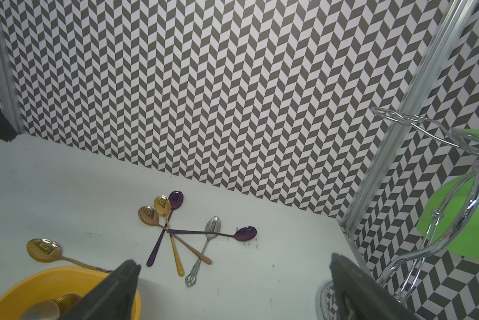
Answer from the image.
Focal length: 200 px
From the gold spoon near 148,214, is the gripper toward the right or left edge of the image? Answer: Right
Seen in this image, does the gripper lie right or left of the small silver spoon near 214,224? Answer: Right
